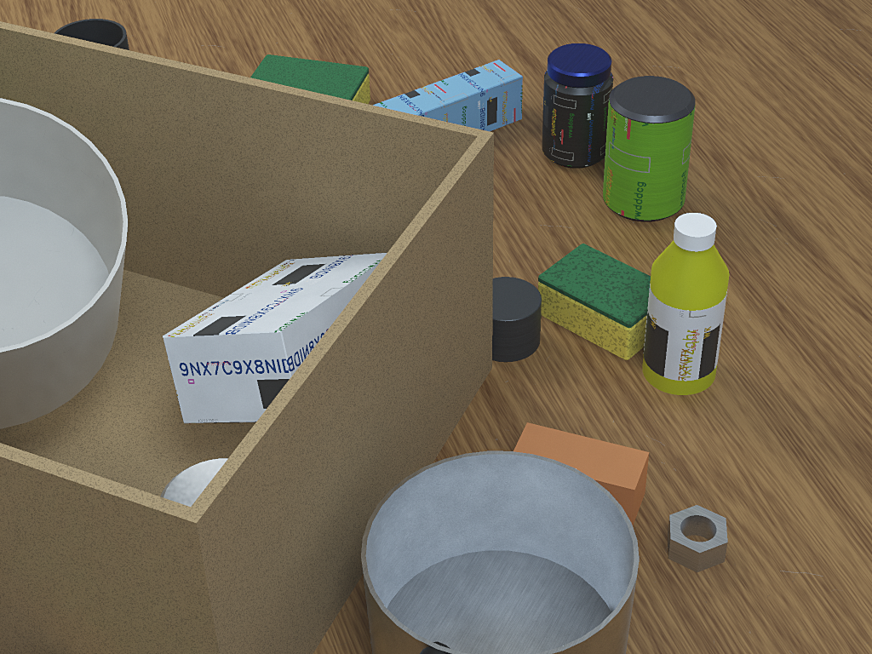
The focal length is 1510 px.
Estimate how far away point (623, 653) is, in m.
0.939
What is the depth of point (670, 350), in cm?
114.0
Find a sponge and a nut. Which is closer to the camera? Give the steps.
Sponge: pixel (597, 300), depth ≈ 119.3 cm
Nut: pixel (701, 527), depth ≈ 104.8 cm
Compare the depths: 104.8 < 119.3
Closer: nut
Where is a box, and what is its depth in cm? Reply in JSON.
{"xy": [260, 336], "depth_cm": 97.7}
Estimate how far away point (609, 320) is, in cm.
118.5
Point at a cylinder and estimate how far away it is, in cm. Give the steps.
Location: (515, 319)
Edge pixels: (516, 278), (516, 360)
Apparent size = 360 - 278 = 82 px
Actual size ≈ 6.7 cm
Distance = focal length · actual size / apparent size = 1510 · 6.7 / 82 = 123.4 cm
